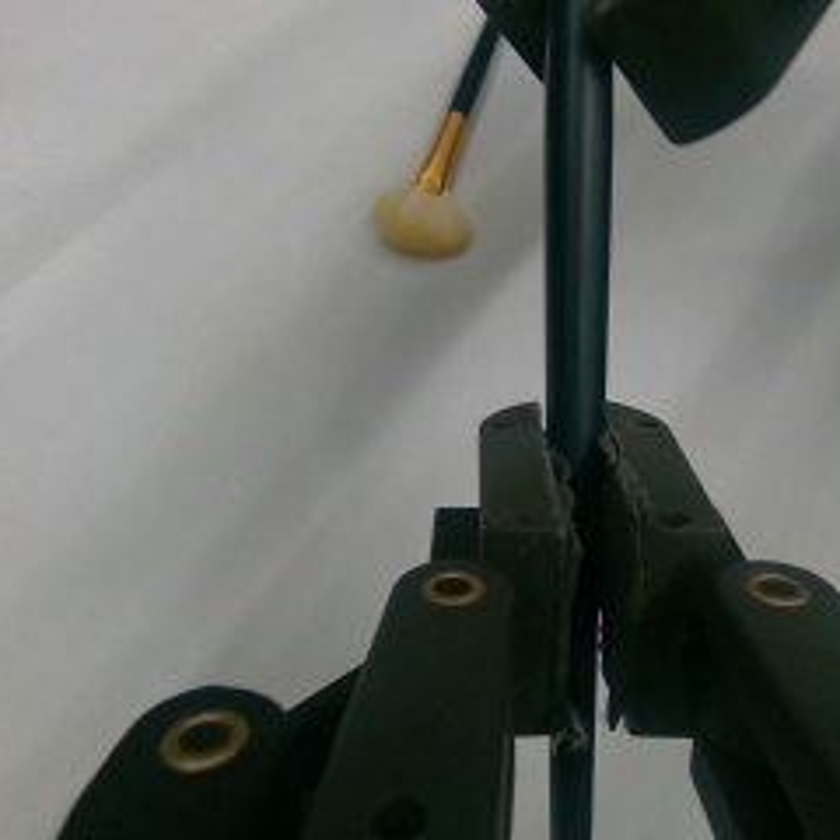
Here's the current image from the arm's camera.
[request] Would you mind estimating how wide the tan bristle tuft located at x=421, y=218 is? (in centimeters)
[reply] 1.8 cm
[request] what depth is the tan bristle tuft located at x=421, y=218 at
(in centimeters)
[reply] 22.1 cm
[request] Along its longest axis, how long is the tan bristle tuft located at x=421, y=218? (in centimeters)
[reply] 2.7 cm
